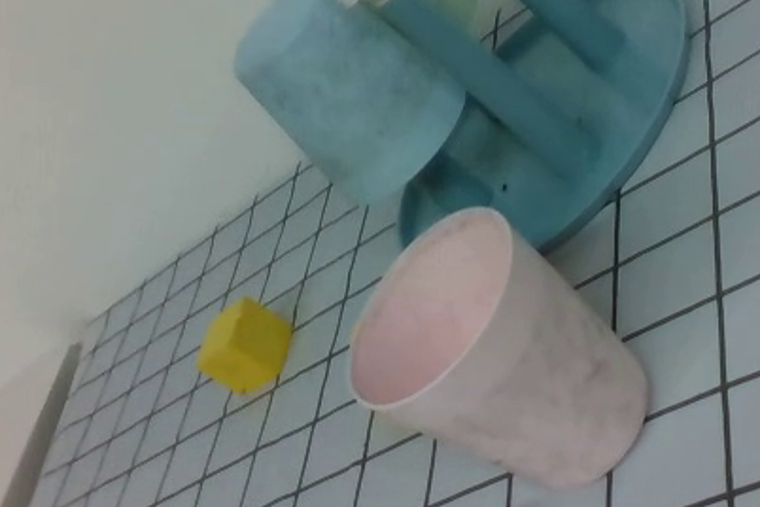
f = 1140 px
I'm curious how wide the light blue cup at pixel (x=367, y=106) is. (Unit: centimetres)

6.9 cm.

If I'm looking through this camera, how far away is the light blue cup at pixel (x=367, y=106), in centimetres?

50.4 cm.

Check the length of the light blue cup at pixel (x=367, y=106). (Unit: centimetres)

9.9 cm.

